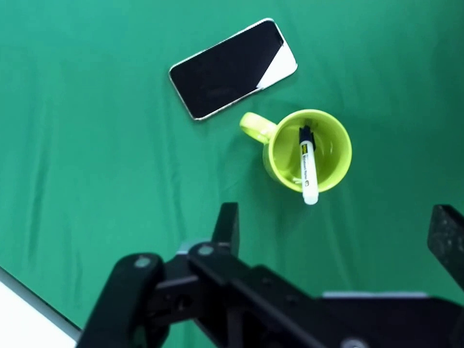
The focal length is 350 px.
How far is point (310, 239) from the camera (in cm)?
45.5
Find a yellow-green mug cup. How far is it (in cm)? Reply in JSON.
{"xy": [333, 149], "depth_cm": 40.7}
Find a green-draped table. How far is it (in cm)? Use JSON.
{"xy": [79, 168], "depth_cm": 42.4}
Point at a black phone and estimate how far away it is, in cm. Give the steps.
Location: (224, 67)
Edges: (179, 97), (286, 42)
Size in the image = sqrt((286 - 179)^2 + (97 - 42)^2) = 120 px
True size ≈ 14.9 cm
Distance = focal length * true size / size in the image = 350 * 14.9 / 120 = 43.5 cm
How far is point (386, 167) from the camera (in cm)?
46.4
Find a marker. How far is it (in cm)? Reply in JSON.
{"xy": [309, 168], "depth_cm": 36.3}
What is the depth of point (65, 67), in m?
0.420
